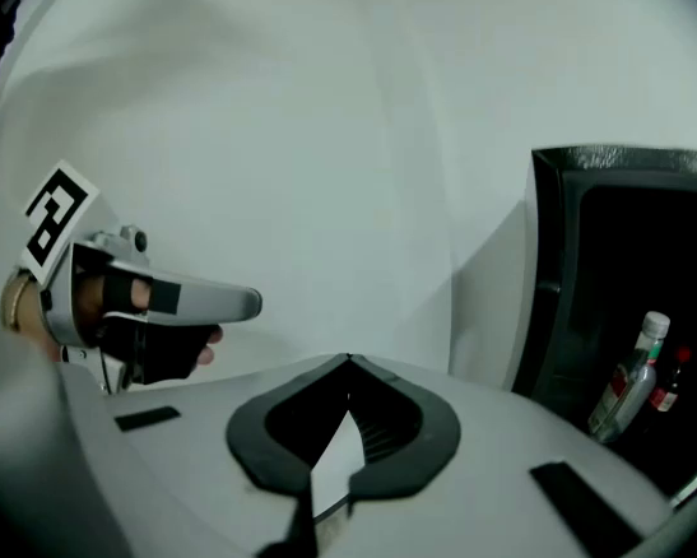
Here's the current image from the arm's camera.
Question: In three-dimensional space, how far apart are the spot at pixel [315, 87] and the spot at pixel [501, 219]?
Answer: 54.2 centimeters

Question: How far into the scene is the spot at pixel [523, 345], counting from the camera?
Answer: 39.9 centimeters

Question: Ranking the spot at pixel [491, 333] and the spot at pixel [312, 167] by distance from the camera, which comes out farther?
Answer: the spot at pixel [491, 333]

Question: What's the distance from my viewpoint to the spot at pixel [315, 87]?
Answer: 31.0 centimeters

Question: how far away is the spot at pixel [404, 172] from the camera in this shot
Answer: 46.9 centimeters

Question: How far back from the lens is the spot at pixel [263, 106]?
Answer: 25.8 centimeters

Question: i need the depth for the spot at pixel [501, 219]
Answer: 38.4 centimeters

